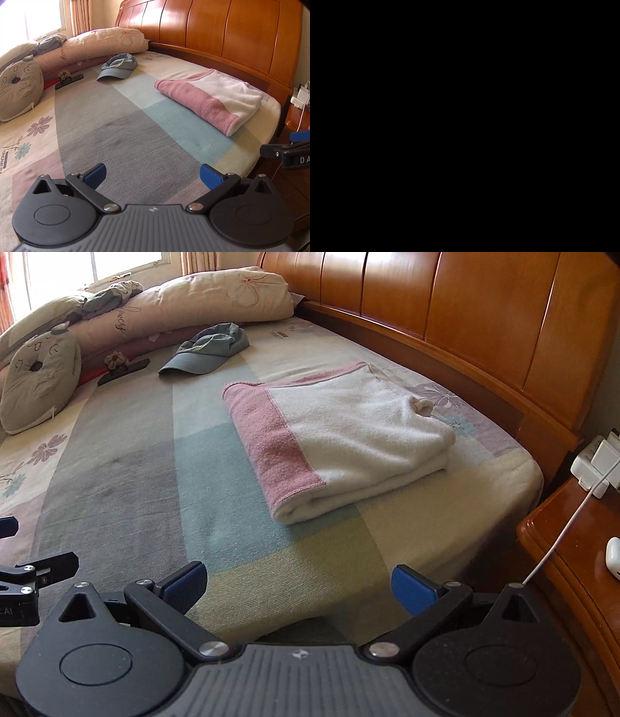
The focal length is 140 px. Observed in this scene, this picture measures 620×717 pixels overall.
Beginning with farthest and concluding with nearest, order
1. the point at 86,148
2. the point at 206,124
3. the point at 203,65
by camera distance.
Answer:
the point at 203,65 > the point at 206,124 > the point at 86,148

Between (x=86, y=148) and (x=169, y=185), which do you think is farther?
(x=86, y=148)

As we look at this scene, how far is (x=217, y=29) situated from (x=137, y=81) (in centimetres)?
50.4

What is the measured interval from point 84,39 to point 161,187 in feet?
3.059

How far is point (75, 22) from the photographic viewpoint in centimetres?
153.2

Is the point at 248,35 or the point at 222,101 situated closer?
the point at 222,101

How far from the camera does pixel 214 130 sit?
32.2 cm

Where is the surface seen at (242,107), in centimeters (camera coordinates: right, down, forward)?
(23.1, -6.1, 31.9)

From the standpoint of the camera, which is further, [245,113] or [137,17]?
[137,17]

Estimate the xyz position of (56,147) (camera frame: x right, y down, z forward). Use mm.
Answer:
(-243, 40, 302)

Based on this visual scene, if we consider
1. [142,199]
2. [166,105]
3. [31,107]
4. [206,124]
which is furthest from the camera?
[31,107]

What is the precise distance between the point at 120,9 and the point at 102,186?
1.913m

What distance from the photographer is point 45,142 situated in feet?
1.040

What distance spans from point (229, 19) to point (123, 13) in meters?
1.294

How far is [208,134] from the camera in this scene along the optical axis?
0.313 metres

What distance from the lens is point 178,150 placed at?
0.946ft

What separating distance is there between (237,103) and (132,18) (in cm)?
135.4

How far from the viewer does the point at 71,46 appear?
0.641m

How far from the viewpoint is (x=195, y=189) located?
225 mm

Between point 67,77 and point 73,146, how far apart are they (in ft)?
1.640

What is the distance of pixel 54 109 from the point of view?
0.438m

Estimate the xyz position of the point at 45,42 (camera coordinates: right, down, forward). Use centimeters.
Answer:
(-64.1, -52.6, 54.9)

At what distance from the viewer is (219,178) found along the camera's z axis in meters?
0.100
